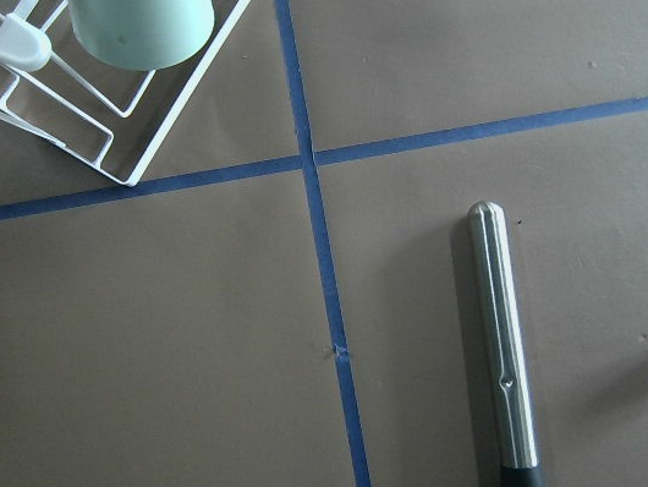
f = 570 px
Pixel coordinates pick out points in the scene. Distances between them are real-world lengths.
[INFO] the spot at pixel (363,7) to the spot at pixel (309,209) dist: 14.6 cm
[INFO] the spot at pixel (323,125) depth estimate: 39.2 cm
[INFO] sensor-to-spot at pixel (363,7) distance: 39.5 cm
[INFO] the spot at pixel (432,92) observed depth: 39.2 cm
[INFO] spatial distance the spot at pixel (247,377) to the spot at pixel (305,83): 20.5 cm
